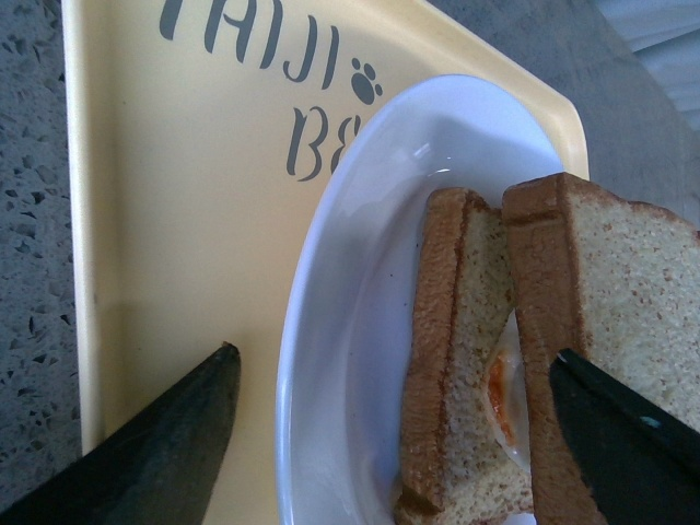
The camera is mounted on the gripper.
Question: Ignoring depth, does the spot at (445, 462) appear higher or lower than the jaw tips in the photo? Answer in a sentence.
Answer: In the photo, the spot at (445, 462) appears lower than the jaw tips.

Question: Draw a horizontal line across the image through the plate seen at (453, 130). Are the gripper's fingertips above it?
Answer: No.

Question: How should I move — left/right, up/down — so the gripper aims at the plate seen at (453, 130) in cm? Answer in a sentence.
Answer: 2.5 centimetres right and 3.8 centimetres up should do it.

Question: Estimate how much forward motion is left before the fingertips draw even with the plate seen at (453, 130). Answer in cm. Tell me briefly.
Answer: 6.6 centimetres.

